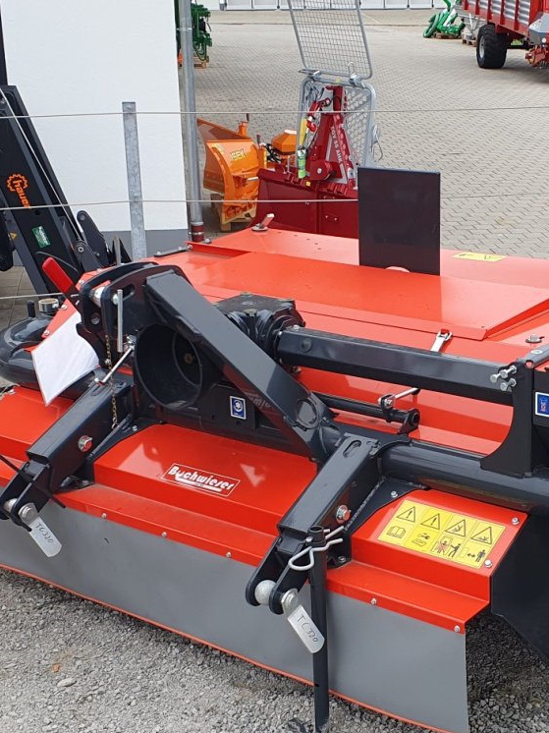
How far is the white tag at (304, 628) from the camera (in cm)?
321.3
